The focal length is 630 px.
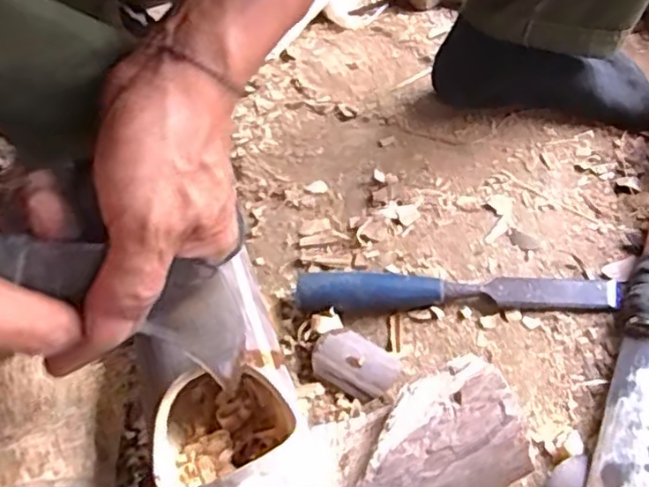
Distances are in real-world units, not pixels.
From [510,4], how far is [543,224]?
0.192m

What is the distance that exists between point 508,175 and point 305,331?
0.217 meters

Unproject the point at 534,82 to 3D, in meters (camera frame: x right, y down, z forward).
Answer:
(0.205, -0.157, 0.581)

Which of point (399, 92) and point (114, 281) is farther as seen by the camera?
point (399, 92)

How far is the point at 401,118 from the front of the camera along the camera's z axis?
24.33 inches

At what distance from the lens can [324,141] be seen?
24.19 inches

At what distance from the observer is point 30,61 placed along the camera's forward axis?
0.877 ft

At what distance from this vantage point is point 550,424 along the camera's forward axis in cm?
38.5

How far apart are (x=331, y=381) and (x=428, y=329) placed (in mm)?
72

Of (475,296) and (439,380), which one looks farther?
(475,296)

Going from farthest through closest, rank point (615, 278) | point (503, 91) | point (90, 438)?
point (503, 91) > point (615, 278) > point (90, 438)

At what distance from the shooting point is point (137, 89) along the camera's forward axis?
0.904 ft

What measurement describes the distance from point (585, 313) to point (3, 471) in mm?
333

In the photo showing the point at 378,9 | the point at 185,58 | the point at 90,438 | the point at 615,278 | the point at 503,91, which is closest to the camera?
the point at 185,58

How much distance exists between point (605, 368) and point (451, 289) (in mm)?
116

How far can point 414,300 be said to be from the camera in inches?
17.97

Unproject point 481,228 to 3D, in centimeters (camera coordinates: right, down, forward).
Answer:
(12.5, -1.1, 49.3)

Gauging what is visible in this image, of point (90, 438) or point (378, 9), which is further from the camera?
point (378, 9)

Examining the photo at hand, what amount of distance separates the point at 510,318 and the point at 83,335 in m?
0.264

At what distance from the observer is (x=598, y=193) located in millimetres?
503

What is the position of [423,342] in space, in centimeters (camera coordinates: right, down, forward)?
(7.0, 6.6, 44.3)

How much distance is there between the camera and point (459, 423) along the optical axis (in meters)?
0.342

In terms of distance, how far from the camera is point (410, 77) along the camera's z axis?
682 mm
